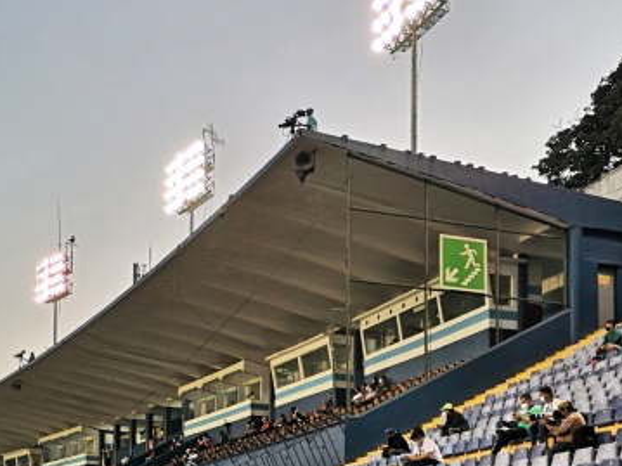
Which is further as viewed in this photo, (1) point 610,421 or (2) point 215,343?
(2) point 215,343

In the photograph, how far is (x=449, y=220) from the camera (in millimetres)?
20948

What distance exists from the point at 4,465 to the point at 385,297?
115ft

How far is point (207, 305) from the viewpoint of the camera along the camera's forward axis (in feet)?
93.4

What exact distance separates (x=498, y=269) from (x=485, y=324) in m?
1.25

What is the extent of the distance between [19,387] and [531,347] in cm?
2332

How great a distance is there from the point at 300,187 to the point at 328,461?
4882 millimetres

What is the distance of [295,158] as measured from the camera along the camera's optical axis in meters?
19.4

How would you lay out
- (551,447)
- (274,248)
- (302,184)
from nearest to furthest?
1. (551,447)
2. (302,184)
3. (274,248)

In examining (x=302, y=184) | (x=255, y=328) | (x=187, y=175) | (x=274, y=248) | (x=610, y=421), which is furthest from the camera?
(x=187, y=175)

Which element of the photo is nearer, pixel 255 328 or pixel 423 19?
pixel 423 19

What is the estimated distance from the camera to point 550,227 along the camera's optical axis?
68.9 ft

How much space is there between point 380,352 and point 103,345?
10.3 meters

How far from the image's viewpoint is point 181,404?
38.6 metres

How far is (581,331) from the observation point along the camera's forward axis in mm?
20576

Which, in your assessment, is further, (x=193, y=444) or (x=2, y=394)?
(x=2, y=394)

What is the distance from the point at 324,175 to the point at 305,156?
917mm

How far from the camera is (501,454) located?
11.5 metres

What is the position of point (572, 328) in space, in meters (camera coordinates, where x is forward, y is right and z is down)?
(20.56, 4.49, 1.64)

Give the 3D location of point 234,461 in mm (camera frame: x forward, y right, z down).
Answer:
(22193, -1433, 4304)

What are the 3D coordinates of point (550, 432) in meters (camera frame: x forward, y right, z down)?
(11.10, 2.22, 1.86)

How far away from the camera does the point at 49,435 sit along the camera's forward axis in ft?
161

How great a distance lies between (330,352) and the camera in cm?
2849
